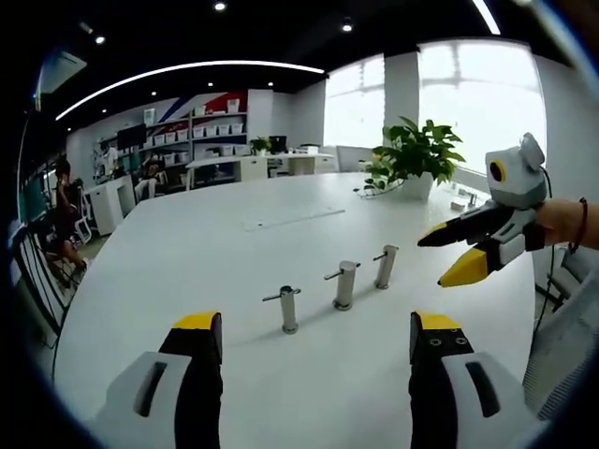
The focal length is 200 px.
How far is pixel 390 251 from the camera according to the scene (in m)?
0.25

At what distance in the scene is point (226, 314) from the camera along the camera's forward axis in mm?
218

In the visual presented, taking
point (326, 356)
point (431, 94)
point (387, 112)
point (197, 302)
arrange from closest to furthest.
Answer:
1. point (326, 356)
2. point (197, 302)
3. point (431, 94)
4. point (387, 112)

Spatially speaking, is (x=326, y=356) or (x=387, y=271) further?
(x=387, y=271)

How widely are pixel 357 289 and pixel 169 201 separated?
0.80 meters

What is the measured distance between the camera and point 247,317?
0.22 m

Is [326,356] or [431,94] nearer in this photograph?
[326,356]

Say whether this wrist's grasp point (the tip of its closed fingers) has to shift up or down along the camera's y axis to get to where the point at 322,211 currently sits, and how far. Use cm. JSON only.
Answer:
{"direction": "up", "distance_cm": 10.3}

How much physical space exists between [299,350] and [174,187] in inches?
194.40

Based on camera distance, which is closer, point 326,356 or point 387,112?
point 326,356

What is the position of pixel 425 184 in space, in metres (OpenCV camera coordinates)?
(0.488, -0.182, 0.733)

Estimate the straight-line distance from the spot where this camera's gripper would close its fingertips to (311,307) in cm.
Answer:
13.5

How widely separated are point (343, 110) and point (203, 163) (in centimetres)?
287.8

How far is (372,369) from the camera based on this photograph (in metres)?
0.16

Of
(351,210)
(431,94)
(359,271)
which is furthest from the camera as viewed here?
(431,94)

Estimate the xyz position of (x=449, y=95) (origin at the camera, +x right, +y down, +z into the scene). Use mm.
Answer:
(1728, -1640, 1593)

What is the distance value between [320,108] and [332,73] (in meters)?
0.96

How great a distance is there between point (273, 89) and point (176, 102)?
115.66 inches

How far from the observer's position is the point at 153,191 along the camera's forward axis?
3.06 m

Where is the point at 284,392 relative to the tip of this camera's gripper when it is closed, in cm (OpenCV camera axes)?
(-2.8, 9.3, 1.8)

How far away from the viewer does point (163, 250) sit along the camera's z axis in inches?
13.40

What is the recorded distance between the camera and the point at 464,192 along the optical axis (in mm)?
1004

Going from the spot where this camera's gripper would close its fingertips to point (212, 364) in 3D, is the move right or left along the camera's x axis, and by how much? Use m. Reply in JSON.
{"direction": "left", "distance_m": 0.049}

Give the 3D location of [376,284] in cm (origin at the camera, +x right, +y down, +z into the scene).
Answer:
(9.9, 8.7, 28.0)

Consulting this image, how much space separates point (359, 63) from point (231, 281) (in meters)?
4.21

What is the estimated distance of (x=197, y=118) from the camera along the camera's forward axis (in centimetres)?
401.9

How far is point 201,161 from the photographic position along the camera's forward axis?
3.00 metres
